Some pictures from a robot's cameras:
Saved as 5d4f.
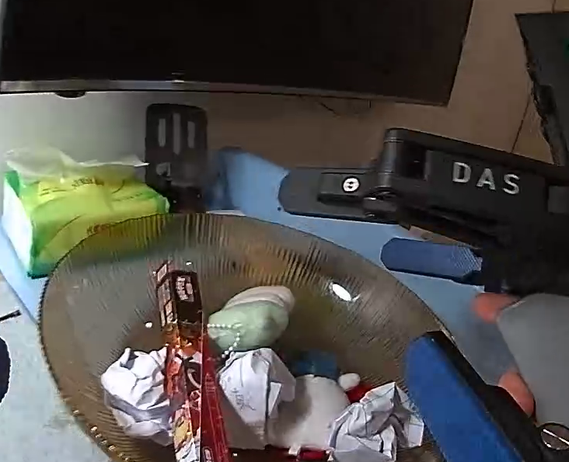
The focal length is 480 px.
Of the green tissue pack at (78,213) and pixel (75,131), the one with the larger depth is pixel (75,131).
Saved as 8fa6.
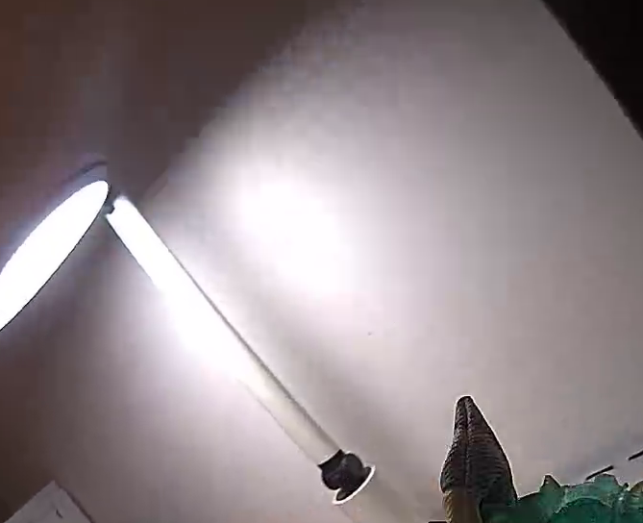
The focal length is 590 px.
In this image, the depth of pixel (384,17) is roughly 17.4 inches.
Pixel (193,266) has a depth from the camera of 22.6 inches.
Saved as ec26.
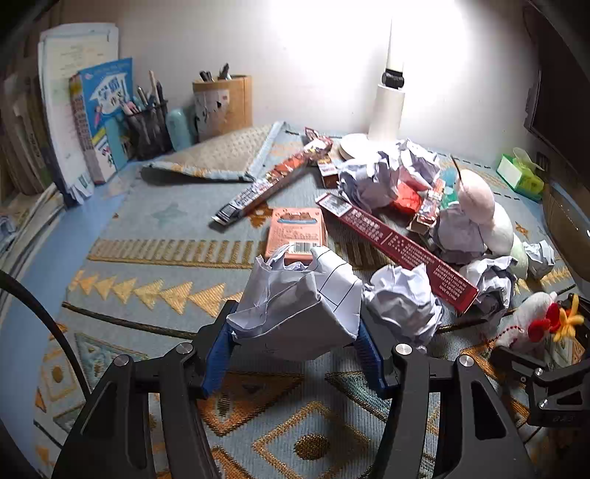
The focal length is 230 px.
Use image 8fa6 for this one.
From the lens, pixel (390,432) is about 20.9 inches away.
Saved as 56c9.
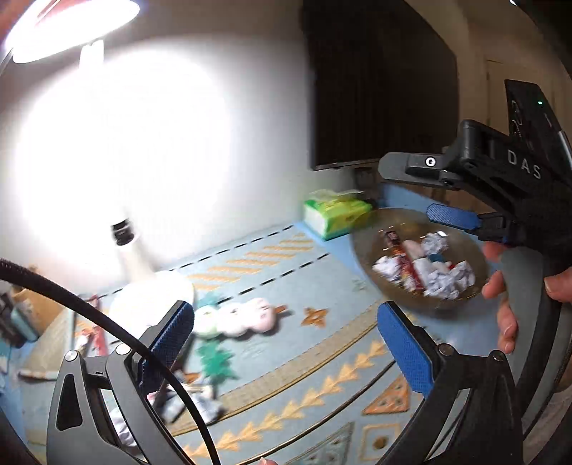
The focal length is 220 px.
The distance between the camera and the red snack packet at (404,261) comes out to 12.9 inches.
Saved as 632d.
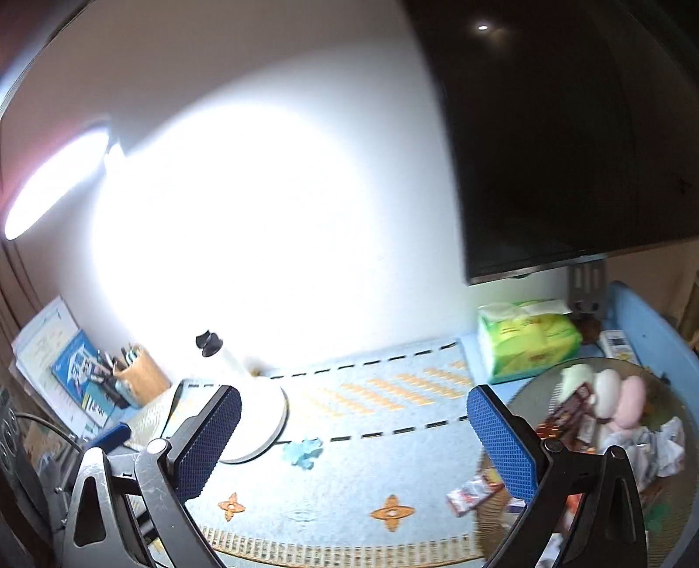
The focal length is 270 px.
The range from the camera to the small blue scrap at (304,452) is 12.3 inches.
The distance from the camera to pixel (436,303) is 15.3 inches.
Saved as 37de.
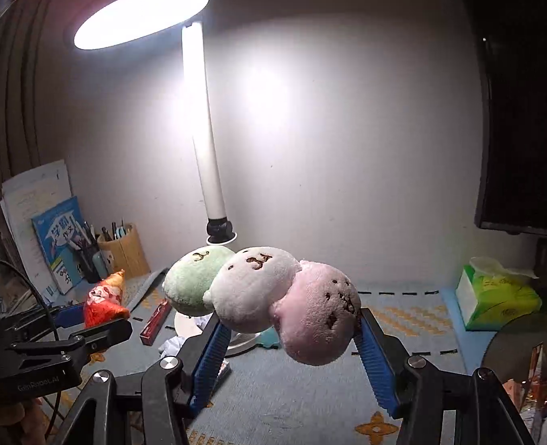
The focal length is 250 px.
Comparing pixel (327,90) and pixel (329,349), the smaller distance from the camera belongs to pixel (329,349).
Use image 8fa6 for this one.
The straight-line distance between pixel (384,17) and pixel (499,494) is 16.3 inches.
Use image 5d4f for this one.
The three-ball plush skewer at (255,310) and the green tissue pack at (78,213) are 6.9 inches apart.
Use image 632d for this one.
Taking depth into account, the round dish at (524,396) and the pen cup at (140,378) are 24.5 inches apart.
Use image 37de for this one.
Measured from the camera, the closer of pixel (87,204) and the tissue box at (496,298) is the tissue box at (496,298).
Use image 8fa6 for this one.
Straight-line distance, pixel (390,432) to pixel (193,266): 9.8 inches.
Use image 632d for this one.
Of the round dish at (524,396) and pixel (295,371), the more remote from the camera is pixel (295,371).
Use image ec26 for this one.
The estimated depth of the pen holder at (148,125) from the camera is 11.9 inches.
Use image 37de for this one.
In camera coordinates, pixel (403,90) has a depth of 10.7 inches.
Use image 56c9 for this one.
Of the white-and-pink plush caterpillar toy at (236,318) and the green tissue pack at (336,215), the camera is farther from the green tissue pack.
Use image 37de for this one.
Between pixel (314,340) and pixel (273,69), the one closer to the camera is pixel (314,340).
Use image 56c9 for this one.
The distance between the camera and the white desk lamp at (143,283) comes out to 12.1 inches.
